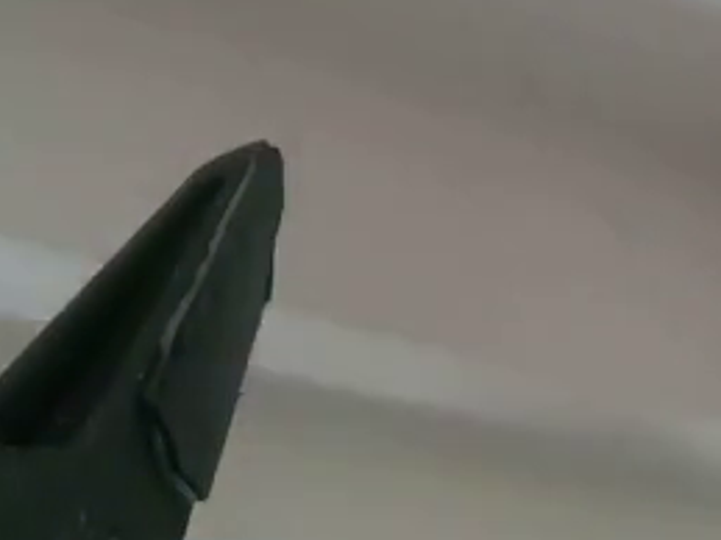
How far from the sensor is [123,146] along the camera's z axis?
0.210 m

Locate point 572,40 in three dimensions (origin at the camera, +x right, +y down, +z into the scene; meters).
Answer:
(0.065, -0.072, 0.274)

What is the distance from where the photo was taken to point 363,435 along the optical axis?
0.582 feet

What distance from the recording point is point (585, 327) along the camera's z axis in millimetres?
205

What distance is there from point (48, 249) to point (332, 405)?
58 millimetres

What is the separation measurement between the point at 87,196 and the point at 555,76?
0.495ft

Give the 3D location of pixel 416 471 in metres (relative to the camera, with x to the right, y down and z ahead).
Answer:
(0.011, 0.037, 0.175)

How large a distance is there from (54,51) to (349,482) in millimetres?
129

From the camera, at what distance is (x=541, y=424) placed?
0.598ft

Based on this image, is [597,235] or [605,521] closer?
[605,521]

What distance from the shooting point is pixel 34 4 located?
0.244 m

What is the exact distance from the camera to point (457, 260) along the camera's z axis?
0.212m

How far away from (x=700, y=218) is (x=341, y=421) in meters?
0.143

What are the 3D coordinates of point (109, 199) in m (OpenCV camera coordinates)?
(-0.048, -0.015, 0.195)

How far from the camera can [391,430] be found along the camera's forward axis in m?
0.180

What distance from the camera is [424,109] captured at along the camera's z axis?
268mm

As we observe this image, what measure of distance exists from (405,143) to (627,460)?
0.349 ft

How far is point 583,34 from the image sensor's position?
27.2cm

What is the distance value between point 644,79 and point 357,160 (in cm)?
10.7
